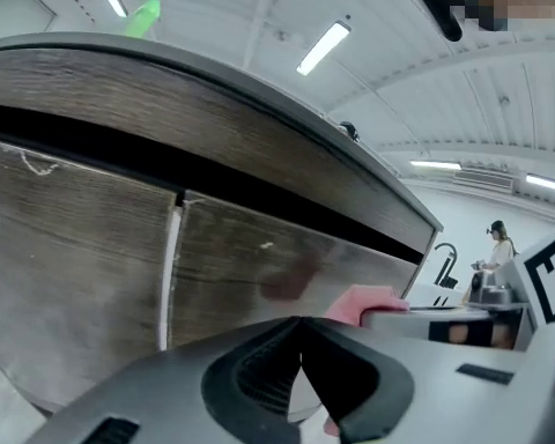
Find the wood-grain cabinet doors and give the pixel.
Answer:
[63, 273]

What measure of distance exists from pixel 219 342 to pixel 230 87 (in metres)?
0.15

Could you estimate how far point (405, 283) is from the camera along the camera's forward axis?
0.26 metres

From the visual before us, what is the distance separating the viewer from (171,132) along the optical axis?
10.2cm

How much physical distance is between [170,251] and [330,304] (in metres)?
0.19

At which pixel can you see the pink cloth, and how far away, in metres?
[359, 305], 0.139 metres

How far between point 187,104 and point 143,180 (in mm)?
60

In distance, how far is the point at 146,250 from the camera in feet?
0.39

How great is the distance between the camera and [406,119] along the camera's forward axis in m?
2.46

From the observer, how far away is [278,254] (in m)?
0.16

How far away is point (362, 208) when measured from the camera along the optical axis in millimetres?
170

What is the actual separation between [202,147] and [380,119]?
158.78 inches

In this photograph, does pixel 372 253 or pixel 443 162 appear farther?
pixel 443 162

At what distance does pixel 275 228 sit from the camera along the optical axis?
0.15 m

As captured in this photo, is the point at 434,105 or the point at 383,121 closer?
the point at 434,105

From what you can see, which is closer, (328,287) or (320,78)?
(328,287)

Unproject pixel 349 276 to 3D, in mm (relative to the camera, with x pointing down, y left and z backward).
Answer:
(68, -89, -198)

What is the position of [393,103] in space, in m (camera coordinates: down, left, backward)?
(-2.032, -1.875, -2.263)

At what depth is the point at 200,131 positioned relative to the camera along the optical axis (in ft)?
0.35
